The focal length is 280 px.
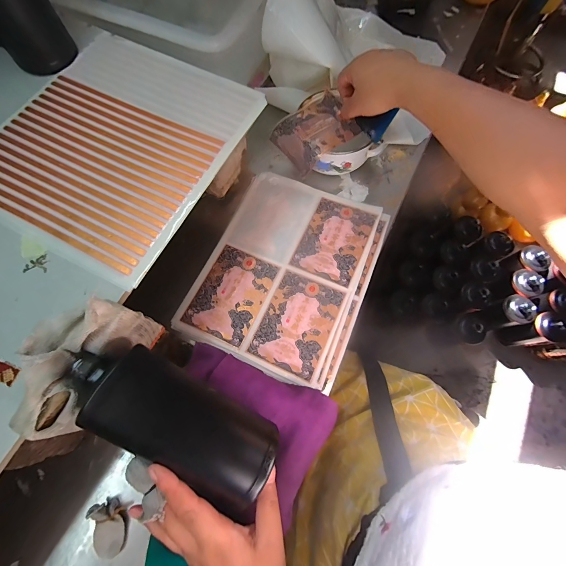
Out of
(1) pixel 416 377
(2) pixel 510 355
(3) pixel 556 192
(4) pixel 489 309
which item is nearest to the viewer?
(3) pixel 556 192

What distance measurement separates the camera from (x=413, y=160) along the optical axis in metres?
0.484

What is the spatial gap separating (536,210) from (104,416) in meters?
0.427

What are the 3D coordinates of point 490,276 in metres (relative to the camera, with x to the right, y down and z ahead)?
(0.571, -0.018, 0.773)

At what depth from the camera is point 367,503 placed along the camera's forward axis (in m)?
0.330

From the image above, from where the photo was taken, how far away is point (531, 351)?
2.757ft

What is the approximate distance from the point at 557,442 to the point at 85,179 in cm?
123.4

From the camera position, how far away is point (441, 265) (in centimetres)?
77.7

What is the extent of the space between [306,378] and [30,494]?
350 millimetres

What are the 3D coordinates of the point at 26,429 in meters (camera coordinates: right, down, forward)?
(-0.203, 0.116, 0.223)

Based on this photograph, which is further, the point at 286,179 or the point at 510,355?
the point at 510,355

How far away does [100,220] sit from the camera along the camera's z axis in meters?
0.311

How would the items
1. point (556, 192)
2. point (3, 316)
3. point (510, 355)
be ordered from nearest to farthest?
point (556, 192), point (3, 316), point (510, 355)

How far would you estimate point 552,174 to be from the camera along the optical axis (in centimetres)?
24.2

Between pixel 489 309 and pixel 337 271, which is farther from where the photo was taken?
pixel 489 309

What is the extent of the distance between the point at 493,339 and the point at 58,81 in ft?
3.800

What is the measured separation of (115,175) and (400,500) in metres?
0.467

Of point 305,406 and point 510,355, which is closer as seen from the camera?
point 305,406

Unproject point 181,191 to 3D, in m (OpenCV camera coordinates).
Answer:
(-0.118, -0.105, 0.325)

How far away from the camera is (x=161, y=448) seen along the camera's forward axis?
0.248 metres

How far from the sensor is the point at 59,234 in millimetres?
305

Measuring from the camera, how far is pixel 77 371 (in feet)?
0.816

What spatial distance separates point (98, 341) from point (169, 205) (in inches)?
6.31
